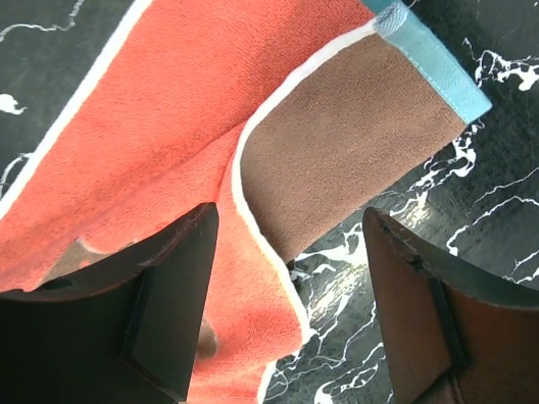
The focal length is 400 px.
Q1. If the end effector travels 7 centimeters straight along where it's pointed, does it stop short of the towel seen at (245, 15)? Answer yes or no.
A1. yes

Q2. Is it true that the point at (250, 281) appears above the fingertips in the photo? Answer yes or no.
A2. no

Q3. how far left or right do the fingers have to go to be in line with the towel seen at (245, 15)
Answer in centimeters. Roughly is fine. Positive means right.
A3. -2

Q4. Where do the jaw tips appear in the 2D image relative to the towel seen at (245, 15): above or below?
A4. below

